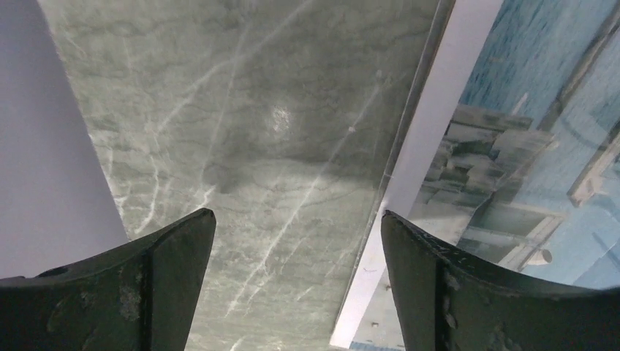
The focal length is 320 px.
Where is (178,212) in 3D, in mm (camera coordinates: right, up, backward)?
(-72, -19, -175)

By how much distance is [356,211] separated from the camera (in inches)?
6.24

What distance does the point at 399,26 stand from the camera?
0.355 ft

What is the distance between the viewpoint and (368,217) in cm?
16.0

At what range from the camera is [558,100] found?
0.11 meters

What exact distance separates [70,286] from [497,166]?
0.475 ft

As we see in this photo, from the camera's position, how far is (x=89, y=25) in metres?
0.12

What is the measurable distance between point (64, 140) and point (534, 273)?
247 millimetres

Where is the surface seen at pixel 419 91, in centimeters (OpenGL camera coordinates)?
(4.2, 3.3, -12.0)

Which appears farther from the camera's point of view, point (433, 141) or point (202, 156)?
point (202, 156)

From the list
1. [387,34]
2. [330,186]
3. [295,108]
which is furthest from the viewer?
[330,186]

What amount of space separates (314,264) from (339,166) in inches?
2.78

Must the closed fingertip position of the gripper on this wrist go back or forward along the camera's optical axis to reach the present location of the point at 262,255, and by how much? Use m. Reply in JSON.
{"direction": "forward", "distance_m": 0.038}

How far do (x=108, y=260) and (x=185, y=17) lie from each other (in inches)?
3.43

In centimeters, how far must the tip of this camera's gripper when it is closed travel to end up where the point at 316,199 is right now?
1.4

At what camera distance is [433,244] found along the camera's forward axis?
3.89 inches

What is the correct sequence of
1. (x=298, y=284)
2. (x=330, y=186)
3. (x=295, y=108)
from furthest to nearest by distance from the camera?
(x=298, y=284) > (x=330, y=186) > (x=295, y=108)

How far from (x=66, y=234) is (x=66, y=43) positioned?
0.11 metres

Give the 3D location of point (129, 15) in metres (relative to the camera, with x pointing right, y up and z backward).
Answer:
(-0.068, 0.061, -0.117)

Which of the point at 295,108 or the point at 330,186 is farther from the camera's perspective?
the point at 330,186

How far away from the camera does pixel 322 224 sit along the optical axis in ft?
0.55

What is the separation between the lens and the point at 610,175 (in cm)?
12.6

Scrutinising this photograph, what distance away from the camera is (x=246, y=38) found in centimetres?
11.7

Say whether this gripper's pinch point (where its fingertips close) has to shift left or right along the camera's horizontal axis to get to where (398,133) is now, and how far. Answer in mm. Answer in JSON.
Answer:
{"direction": "right", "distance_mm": 43}

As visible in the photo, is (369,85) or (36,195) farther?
(36,195)

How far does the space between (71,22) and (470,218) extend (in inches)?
7.39

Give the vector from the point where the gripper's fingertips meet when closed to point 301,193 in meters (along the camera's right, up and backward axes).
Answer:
(0.002, 0.010, -0.007)
